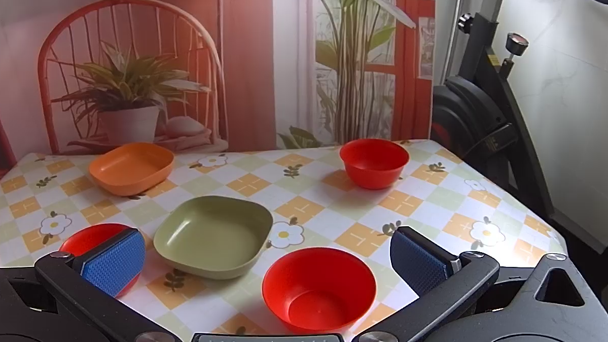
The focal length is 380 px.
<question>Could a parallel gripper set to 3.2 inches close around the green square plate at [214, 241]? True or false?</question>
<answer>false</answer>
<question>In this image, which is closer: the black exercise bike at [498, 71] or the table at [437, 218]?</question>
<answer>Checking the black exercise bike at [498, 71] against the table at [437, 218], the one with less depth is the table.</answer>
<question>Is the orange square plate at [132, 168] farther from the camera than the red bowl at [318, 288], or is it the other way around?</question>
<answer>For the orange square plate at [132, 168] versus the red bowl at [318, 288], the deeper object is the orange square plate.</answer>
